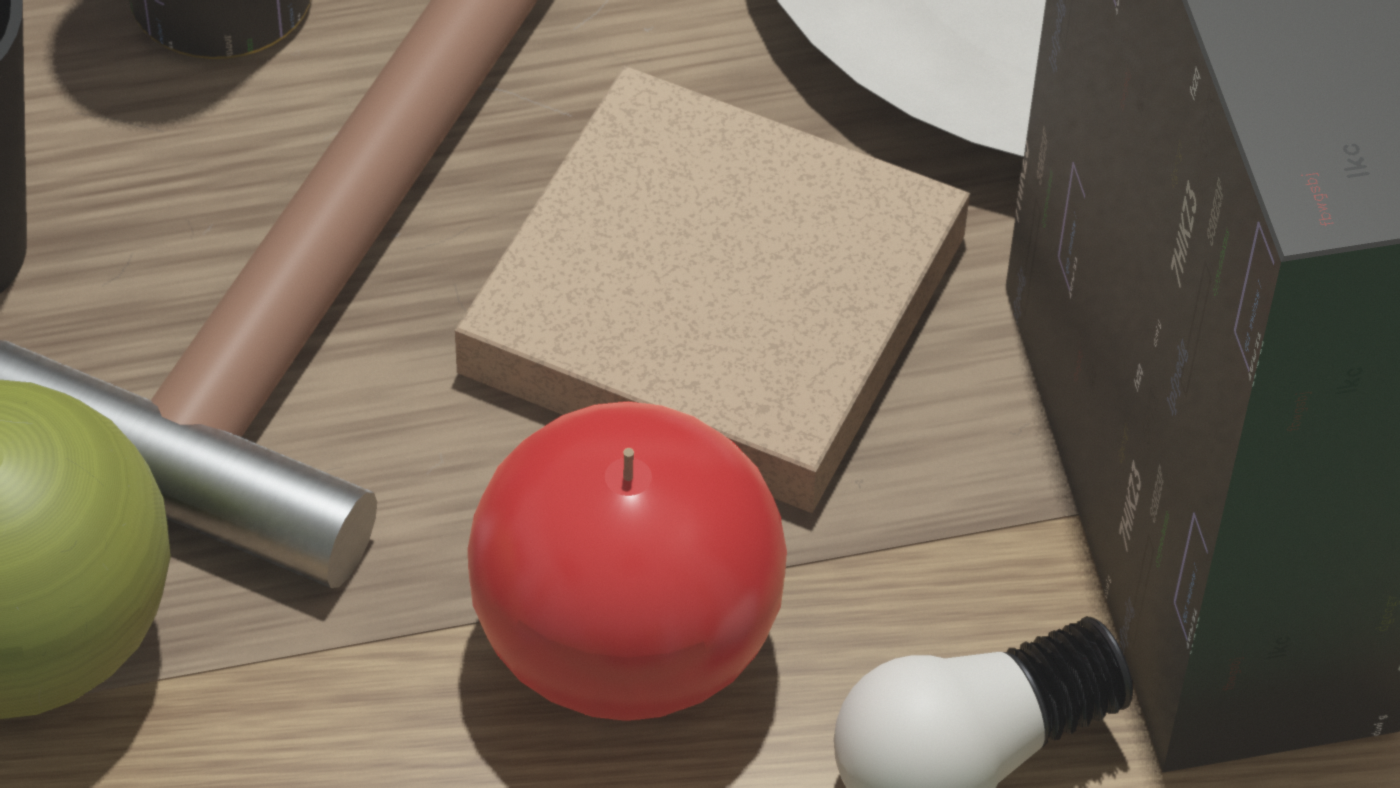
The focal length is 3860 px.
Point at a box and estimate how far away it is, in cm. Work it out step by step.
Location: (716, 278)
Edge pixels: (531, 211), (898, 356)
Size in pixels = √((898 - 531)² + (356 - 211)²) = 395 px
Actual size ≈ 10.7 cm
Depth = focal length × actual size / size in pixels = 3860 × 10.7 / 395 = 104.6 cm
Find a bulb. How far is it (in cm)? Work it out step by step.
Location: (977, 710)
Edge pixels: (834, 747), (1131, 681)
Size in pixels = √((1131 - 834)² + (747 - 681)²) = 304 px
Actual size ≈ 7.7 cm
Depth = focal length × actual size / size in pixels = 3860 × 7.7 / 304 = 97.8 cm
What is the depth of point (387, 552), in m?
1.00
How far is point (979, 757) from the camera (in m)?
0.93
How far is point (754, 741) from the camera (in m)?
0.97
